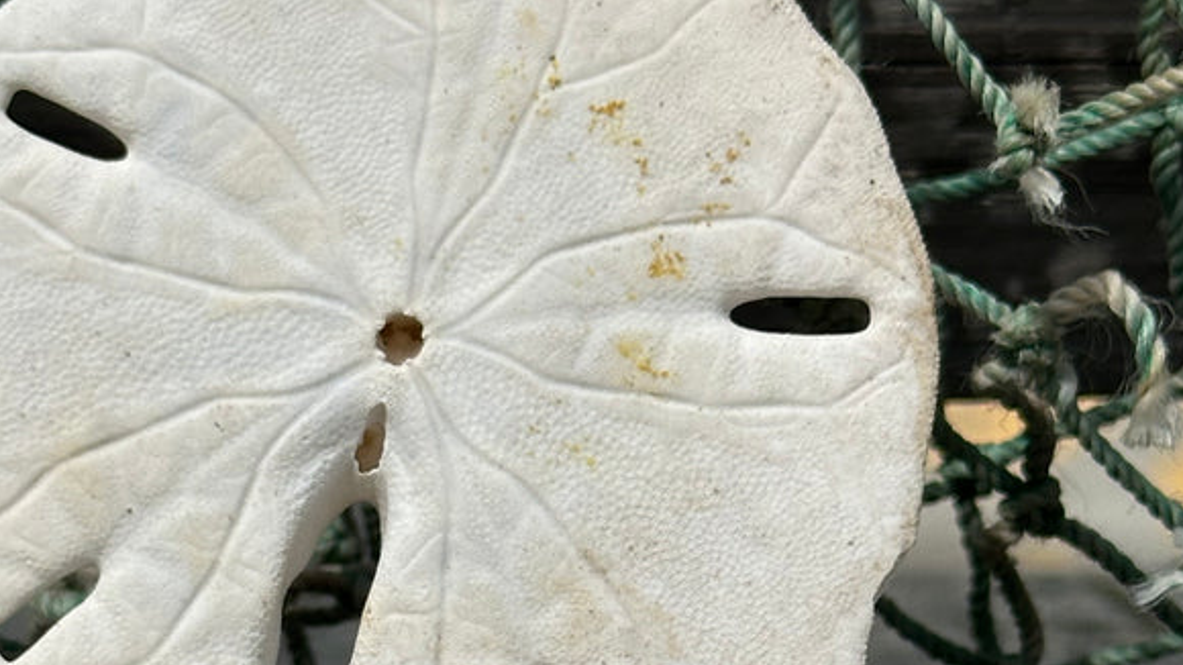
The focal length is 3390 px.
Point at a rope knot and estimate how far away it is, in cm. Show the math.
Position in the image: (1033, 143)
Edges: (1024, 74), (1043, 221)
Apparent span = sqrt((1043 - 1024)^2 + (221 - 74)^2) = 148 px
Actual span: about 1.7 cm
Distance = focal length * actual span / apparent span = 3390 * 1.7 / 148 = 38.9 cm
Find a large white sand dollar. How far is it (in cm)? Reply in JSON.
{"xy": [415, 349], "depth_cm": 37.0}
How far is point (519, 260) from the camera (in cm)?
36.7
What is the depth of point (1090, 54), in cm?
41.2
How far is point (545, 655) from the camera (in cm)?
36.9
